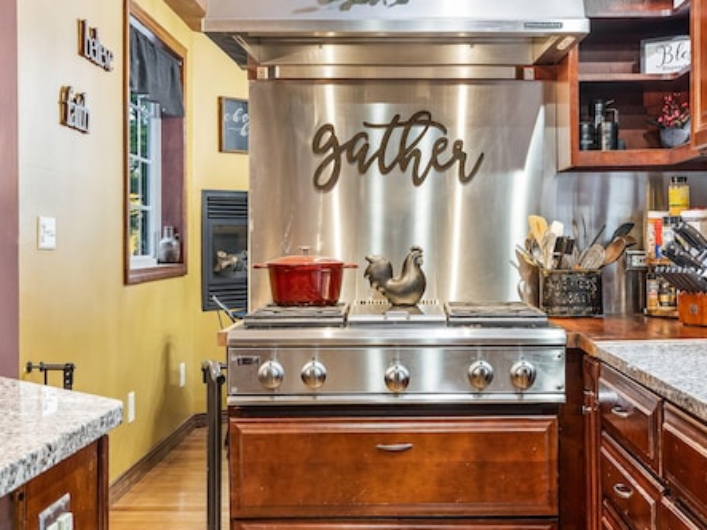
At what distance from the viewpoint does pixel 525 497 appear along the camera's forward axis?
216 cm

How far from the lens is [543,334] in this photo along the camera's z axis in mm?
2158

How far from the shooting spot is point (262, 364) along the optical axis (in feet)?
7.13

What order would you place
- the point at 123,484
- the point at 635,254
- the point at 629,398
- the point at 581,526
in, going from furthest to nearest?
the point at 123,484 → the point at 635,254 → the point at 581,526 → the point at 629,398

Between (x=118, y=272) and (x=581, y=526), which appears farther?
(x=118, y=272)

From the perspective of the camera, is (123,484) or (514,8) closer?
(514,8)

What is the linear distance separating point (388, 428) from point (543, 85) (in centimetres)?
139

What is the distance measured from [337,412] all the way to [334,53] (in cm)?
127

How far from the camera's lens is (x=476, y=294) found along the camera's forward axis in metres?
2.82

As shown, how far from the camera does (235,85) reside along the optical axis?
16.0 ft

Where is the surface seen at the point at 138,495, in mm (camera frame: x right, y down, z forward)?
(-935, 1004, 3529)

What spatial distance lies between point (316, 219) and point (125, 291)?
1242 millimetres

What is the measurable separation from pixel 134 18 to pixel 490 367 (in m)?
2.57

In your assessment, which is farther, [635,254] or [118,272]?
[118,272]

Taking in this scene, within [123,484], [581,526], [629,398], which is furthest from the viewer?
[123,484]

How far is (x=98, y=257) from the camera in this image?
3358 millimetres

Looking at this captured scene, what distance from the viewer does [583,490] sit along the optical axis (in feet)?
7.10

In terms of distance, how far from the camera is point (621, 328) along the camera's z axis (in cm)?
226

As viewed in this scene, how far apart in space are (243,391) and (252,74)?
1.21 m

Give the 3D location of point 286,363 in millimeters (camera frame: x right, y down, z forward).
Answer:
(-180, 265, 2174)

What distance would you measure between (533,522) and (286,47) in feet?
5.64

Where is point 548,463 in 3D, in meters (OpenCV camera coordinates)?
(0.53, 0.54, 2.16)

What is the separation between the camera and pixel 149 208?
4.37 meters
